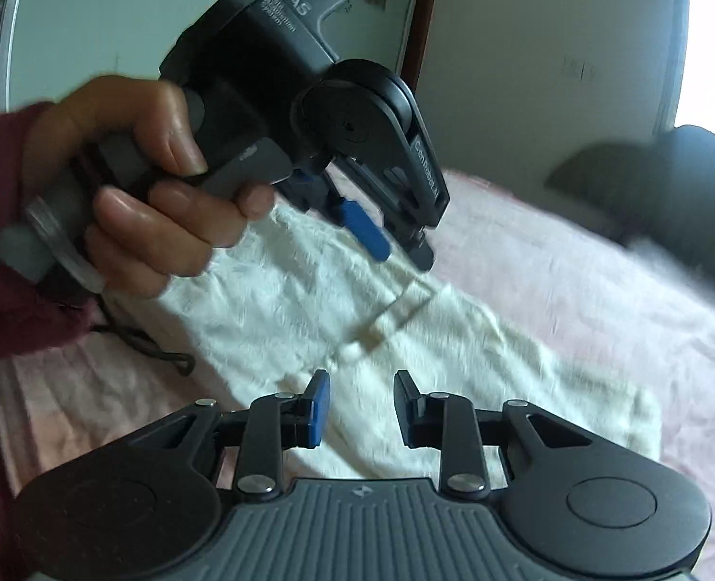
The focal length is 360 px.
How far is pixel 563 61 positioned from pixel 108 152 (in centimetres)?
166.2

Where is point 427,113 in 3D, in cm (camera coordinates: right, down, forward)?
(33.5, -85.6, 156.1)

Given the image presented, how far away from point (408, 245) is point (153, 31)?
0.907m

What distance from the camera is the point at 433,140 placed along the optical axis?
1.596 m

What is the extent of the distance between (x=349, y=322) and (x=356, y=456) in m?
0.110

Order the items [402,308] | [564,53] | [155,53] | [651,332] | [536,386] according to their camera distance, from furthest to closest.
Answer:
[564,53]
[155,53]
[651,332]
[402,308]
[536,386]

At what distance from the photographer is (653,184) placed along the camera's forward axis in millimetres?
1027

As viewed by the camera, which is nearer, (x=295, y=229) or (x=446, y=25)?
(x=295, y=229)

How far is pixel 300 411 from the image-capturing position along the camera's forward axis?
0.093 m

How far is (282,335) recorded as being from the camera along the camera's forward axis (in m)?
0.223

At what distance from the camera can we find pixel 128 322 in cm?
21.3

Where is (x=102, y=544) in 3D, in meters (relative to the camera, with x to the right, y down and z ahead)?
(-0.039, 0.038, 0.033)

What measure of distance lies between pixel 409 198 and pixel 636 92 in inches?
60.49

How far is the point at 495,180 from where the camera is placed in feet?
4.853

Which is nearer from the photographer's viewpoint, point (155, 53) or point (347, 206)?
point (347, 206)

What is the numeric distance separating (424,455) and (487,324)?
0.443ft

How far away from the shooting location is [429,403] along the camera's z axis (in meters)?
0.096

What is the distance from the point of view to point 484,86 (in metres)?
1.353

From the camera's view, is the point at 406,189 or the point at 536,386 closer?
the point at 406,189

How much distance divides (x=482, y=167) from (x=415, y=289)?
4.642 feet

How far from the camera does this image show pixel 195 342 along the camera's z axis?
0.204m

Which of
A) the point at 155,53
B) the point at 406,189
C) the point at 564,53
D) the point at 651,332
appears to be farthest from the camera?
the point at 564,53

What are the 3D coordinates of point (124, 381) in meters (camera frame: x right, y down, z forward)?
(-0.138, 0.053, 0.175)
